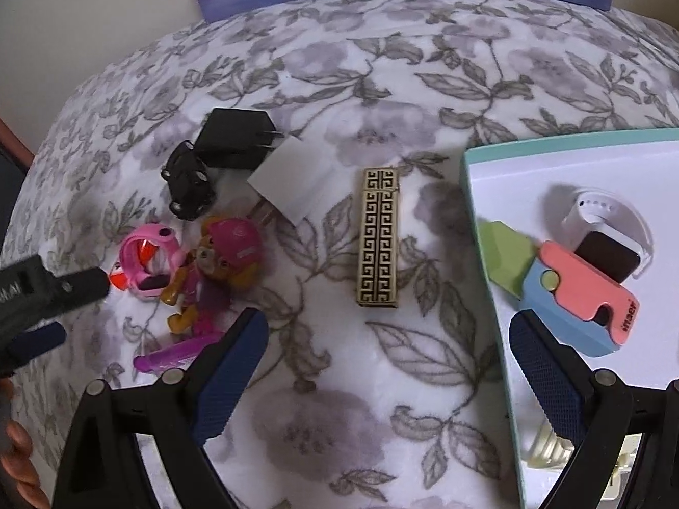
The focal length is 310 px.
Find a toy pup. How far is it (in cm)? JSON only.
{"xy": [223, 270], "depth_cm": 16.0}
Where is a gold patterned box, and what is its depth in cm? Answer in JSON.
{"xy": [379, 237], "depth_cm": 16.6}
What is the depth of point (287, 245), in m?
0.19
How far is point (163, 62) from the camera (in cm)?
32.9
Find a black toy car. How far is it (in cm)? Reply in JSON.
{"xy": [189, 184], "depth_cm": 18.3}
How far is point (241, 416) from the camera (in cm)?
14.4
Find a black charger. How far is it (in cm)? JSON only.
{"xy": [235, 140], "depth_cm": 19.5}
